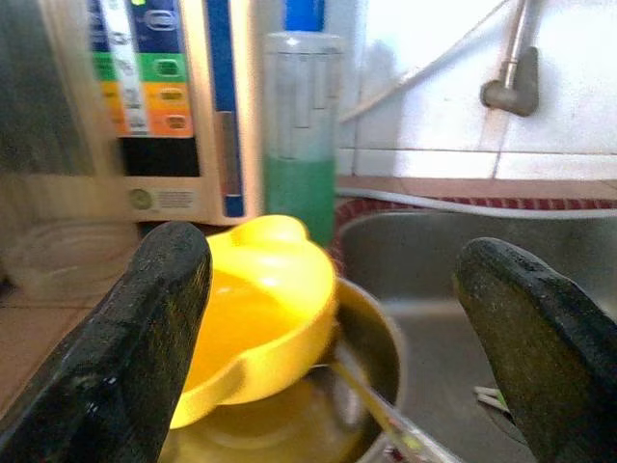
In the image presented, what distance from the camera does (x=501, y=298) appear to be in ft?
0.273

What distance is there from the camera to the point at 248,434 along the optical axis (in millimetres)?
198

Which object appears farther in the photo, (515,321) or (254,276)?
(254,276)

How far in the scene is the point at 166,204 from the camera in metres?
0.332

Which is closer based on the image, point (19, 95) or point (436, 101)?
point (19, 95)

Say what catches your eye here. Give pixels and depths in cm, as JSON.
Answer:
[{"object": "spout", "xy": [255, 309], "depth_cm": 24.1}, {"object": "thin utensil handle", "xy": [371, 406], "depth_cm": 18.6}]

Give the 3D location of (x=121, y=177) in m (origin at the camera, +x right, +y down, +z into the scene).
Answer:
(-0.157, -0.042, 0.317)

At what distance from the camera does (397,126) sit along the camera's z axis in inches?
19.50

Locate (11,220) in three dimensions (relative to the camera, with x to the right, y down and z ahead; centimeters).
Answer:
(-21.2, -0.6, 27.0)

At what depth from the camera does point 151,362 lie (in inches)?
2.57

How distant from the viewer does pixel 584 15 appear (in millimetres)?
448

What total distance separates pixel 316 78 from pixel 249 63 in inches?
1.99

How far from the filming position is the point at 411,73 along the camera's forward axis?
0.458 metres

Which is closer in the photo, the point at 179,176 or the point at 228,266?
the point at 228,266

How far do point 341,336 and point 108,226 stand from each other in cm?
20.7

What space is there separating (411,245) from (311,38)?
271 mm

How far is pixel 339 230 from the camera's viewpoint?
41.8cm

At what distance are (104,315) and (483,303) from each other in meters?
0.079
